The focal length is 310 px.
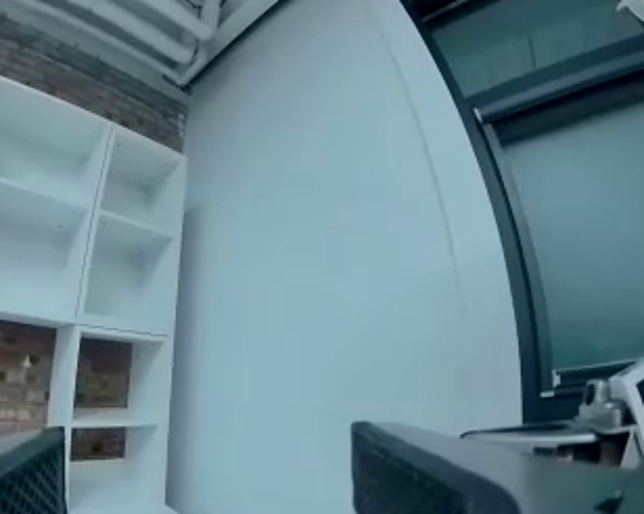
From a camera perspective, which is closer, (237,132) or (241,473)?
(241,473)

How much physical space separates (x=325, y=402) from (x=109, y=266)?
0.843m

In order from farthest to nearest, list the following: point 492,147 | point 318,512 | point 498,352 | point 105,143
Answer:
point 492,147, point 105,143, point 318,512, point 498,352

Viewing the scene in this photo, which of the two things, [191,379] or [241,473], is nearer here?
[241,473]

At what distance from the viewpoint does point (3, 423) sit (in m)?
0.563

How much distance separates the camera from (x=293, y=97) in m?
1.096

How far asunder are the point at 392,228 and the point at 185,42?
130.7 cm

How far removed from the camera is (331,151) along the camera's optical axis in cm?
94.3

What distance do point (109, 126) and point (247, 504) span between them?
1.259 m

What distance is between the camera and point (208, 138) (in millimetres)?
1375

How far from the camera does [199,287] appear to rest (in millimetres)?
1127

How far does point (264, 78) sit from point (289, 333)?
3.428 feet

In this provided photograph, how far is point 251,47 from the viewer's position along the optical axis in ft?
4.458

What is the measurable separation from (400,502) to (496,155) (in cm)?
106.7

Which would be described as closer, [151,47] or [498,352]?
[498,352]

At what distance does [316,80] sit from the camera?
41.35 inches

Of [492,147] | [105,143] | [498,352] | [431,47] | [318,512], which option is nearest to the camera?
[498,352]

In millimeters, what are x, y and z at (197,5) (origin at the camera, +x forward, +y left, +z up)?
(1357, 564, 1374)

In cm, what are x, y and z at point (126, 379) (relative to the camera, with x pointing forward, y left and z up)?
(97.4, 70.7, -47.0)

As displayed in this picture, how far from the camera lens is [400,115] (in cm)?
83.6

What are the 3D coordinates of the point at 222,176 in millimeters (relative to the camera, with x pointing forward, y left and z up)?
(1223, 390, 334)

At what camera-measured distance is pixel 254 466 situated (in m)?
0.791

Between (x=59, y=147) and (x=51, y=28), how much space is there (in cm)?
75.9
